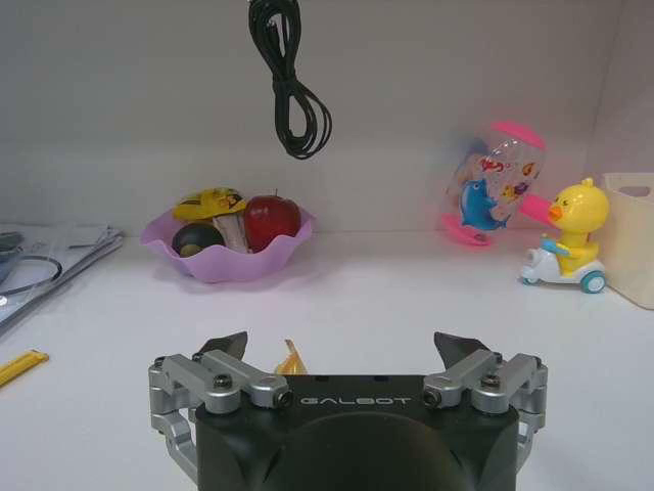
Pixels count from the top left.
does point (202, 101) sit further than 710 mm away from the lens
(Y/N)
N

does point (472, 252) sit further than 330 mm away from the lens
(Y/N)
Y

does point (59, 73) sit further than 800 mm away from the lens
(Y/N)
N

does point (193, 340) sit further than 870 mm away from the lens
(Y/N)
N

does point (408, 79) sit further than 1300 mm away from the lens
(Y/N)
N

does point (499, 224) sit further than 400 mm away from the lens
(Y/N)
Y

